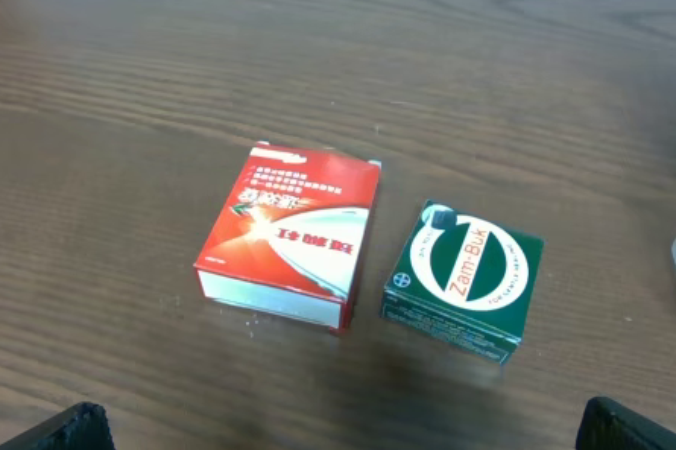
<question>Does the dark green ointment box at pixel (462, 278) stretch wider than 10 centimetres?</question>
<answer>No.</answer>
